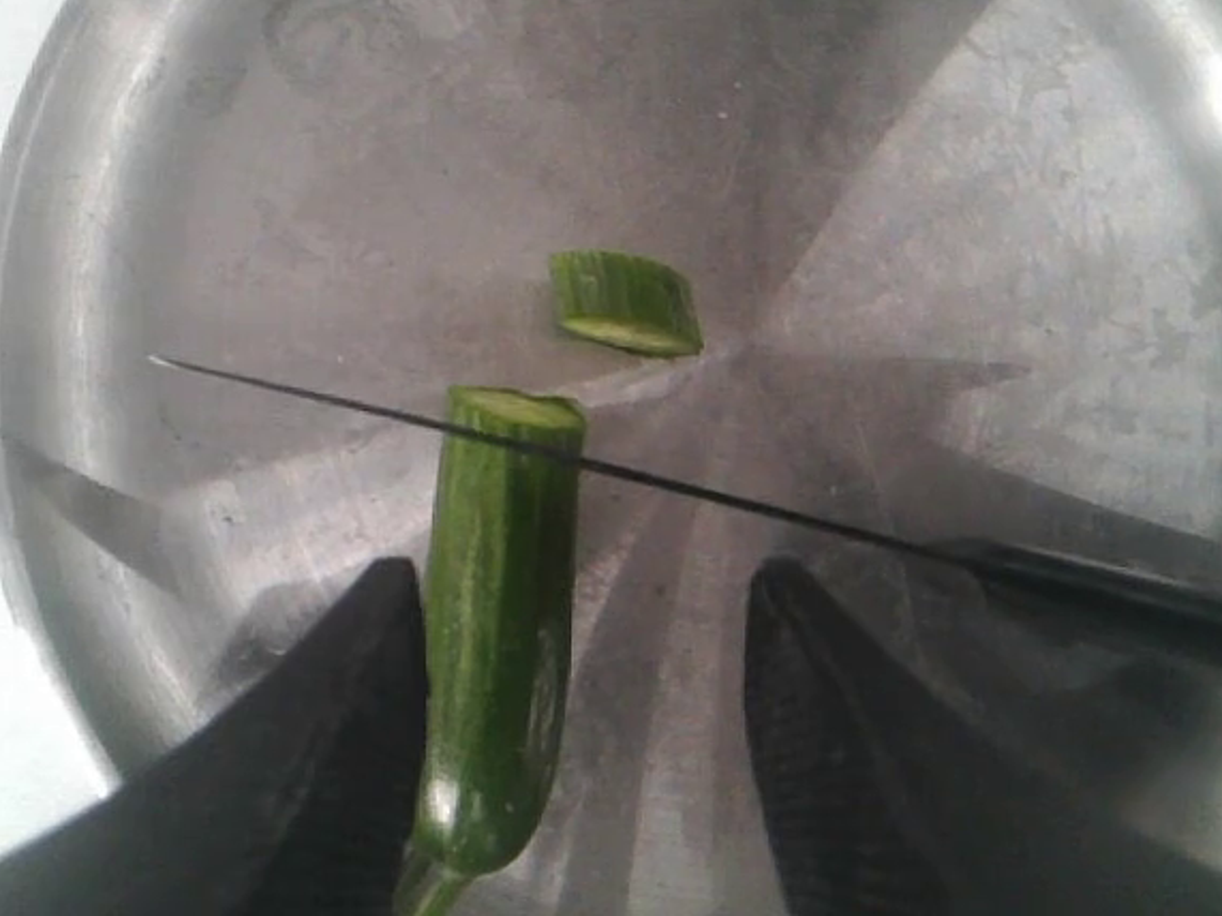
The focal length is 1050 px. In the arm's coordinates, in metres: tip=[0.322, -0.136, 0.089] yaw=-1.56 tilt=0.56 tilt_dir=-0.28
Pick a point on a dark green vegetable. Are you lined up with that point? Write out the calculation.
Dark green vegetable: pixel (497, 638)
Where the gripper would land: (525, 606)
Offset right in the image: about -0.005 m
Offset up in the image: about -0.005 m
Image right, in the arm's axes = (cos(yaw), sin(yaw)) = (cos(-1.56), sin(-1.56)) = (0.011, -1.000)
Image up, in the arm's axes = (-sin(yaw), cos(yaw)) = (1.000, 0.011)
Move = offset right * image right + offset up * image up = -0.005 * (0.011, -1.000) + (-0.005) * (1.000, 0.011) = (-0.005, 0.005) m
Target = tip + move = (0.322, -0.136) + (-0.005, 0.005) = (0.317, -0.131) m
Distance to move = sqrt((-0.005)^2 + 0.005^2) = 0.007 m
Lined up (within 0.02 m)? 0.007 < 0.02, so yes
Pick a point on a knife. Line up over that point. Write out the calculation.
Knife: pixel (750, 506)
Where the gripper would land: (525, 606)
Offset right in the image: about 0.044 m
Offset up in the image: about 0.018 m
Image right, in the arm's axes = (cos(yaw), sin(yaw)) = (cos(-1.56), sin(-1.56)) = (0.011, -1.000)
Image up, in the arm's axes = (-sin(yaw), cos(yaw)) = (1.000, 0.011)
Move = offset right * image right + offset up * image up = 0.044 * (0.011, -1.000) + 0.018 * (1.000, 0.011) = (0.018, -0.044) m
Target = tip + move = (0.322, -0.136) + (0.018, -0.044) = (0.340, -0.180) m
Distance to move = sqrt(0.018^2 + (-0.044)^2) = 0.048 m
Lined up to begin with (within 0.02 m)? 0.048 >= 0.02, so no
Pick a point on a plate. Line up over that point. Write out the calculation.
Plate: pixel (1006, 210)
Where the gripper would land: (525, 606)
Offset right in the image: about 0.100 m
Offset up in the image: about 0.078 m
Image right, in the arm's axes = (cos(yaw), sin(yaw)) = (cos(-1.56), sin(-1.56)) = (0.011, -1.000)
Image up, in the arm's axes = (-sin(yaw), cos(yaw)) = (1.000, 0.011)
Move = offset right * image right + offset up * image up = 0.100 * (0.011, -1.000) + 0.078 * (1.000, 0.011) = (0.079, -0.099) m
Target = tip + move = (0.322, -0.136) + (0.079, -0.099) = (0.401, -0.235) m
Distance to move = sqrt(0.079^2 + (-0.099)^2) = 0.127 m
Lined up to begin with (within 0.02 m)? 0.127 >= 0.02, so no
